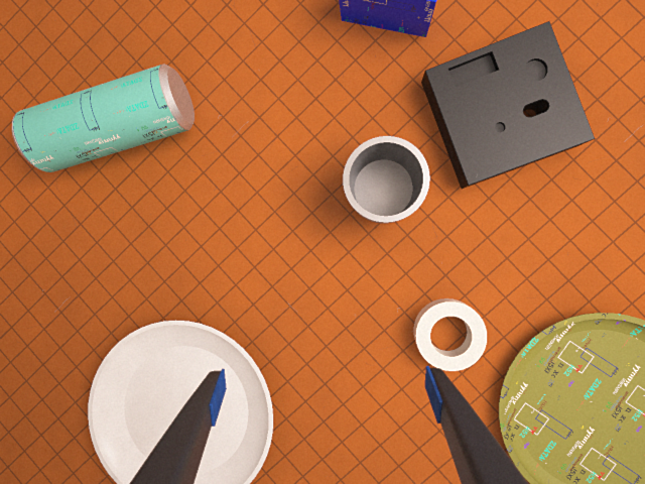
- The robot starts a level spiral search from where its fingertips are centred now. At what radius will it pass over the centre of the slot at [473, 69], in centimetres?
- 19.9cm
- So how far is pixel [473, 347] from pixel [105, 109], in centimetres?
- 33.7cm
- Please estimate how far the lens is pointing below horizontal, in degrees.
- 84 deg
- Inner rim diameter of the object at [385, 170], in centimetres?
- 5.1cm
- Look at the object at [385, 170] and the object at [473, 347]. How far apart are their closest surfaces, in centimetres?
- 7.2cm
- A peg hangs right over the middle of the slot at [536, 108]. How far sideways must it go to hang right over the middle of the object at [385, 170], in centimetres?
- 12.5cm
